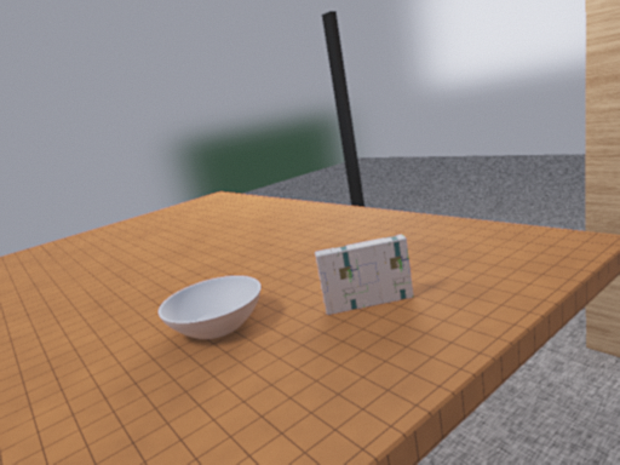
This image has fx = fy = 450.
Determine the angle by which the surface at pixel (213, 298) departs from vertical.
about 41°
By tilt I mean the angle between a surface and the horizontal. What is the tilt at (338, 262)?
about 90°
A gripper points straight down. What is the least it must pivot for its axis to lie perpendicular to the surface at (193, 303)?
about 52°
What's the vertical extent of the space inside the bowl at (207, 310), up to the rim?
about 0.030 meters
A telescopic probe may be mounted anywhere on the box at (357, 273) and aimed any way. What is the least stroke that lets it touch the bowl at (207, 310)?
about 0.063 meters
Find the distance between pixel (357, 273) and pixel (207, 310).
about 0.180 meters
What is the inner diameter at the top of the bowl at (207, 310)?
about 0.103 meters
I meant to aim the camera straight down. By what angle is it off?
about 74°
